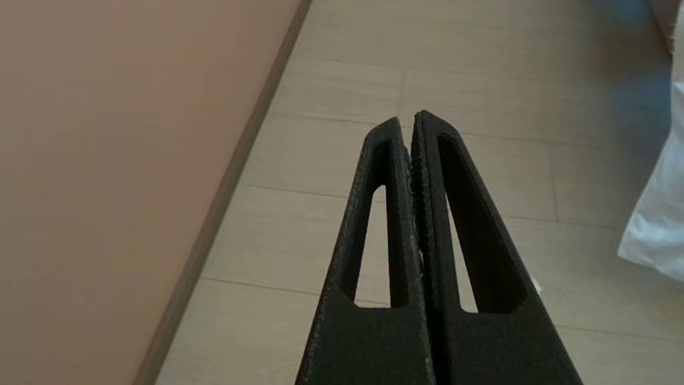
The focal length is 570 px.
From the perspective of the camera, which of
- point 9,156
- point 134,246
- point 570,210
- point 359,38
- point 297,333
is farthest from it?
point 359,38

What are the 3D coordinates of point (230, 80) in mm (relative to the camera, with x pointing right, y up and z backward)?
(-184, 186, -959)

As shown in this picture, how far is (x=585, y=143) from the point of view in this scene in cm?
111.1

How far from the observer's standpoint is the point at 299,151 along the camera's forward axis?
1103 millimetres

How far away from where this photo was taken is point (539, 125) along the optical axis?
1.146 meters

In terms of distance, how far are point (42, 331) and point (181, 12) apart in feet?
1.358

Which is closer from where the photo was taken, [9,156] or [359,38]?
[9,156]

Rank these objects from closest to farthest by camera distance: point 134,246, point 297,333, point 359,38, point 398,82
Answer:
point 134,246, point 297,333, point 398,82, point 359,38

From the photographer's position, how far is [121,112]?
0.629 m

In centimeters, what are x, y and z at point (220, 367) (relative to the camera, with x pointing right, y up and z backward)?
(-16.8, -24.0, -81.8)

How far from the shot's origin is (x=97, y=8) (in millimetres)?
555

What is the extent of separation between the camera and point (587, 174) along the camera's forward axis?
1.052 meters

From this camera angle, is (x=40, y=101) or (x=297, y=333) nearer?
(x=40, y=101)

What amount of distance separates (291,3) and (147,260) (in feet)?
2.422

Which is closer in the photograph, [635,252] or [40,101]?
[40,101]

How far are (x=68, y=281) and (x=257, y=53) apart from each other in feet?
2.045

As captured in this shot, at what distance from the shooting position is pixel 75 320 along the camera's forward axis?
59.9 centimetres

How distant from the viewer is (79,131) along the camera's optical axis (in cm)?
55.4

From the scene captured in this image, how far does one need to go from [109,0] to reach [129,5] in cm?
4.1

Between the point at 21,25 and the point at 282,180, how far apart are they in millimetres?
624

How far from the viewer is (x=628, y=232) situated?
0.758 meters

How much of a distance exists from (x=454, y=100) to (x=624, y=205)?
1.280 ft

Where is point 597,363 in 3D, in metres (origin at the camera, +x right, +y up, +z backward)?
(0.358, -0.238, -0.812)
